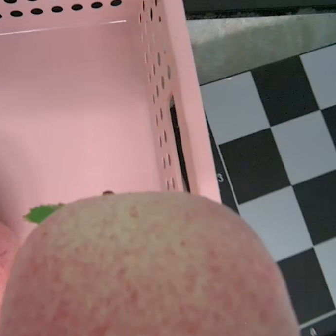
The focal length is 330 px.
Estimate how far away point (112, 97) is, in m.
0.26
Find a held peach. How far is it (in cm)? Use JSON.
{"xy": [145, 313], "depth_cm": 6.0}
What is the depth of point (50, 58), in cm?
25.7
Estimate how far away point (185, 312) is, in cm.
6.1
